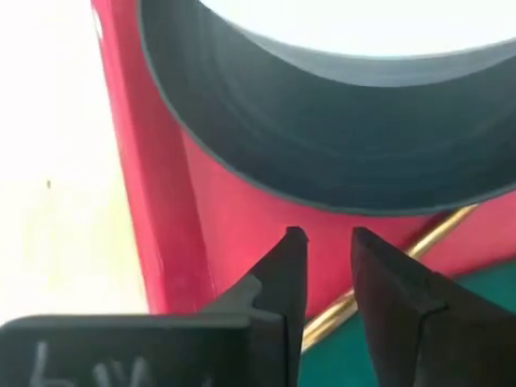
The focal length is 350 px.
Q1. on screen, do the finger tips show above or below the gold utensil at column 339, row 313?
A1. above

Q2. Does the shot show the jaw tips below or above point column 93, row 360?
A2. above

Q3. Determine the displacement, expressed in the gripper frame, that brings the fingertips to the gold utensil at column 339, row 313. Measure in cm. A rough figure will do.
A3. 1 to the right, then 4 down, then 2 forward

